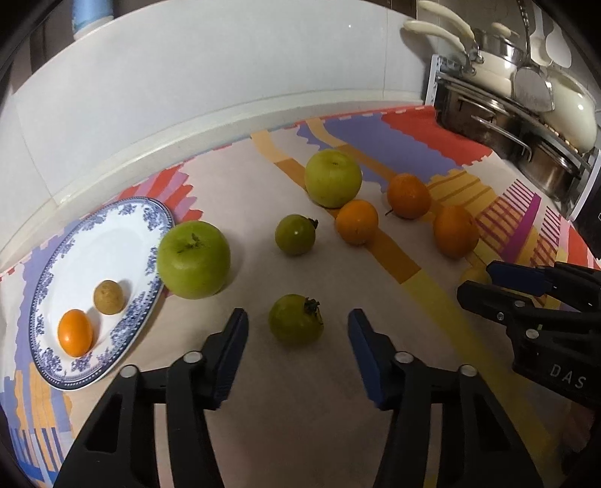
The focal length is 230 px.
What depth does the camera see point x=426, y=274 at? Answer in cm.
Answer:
15 cm.
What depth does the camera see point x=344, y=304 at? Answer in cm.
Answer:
14 cm.
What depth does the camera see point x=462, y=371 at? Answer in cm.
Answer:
6 cm.
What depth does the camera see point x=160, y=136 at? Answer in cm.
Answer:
23 cm.
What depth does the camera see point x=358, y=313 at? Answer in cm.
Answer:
10 cm.
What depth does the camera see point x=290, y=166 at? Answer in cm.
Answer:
25 cm.
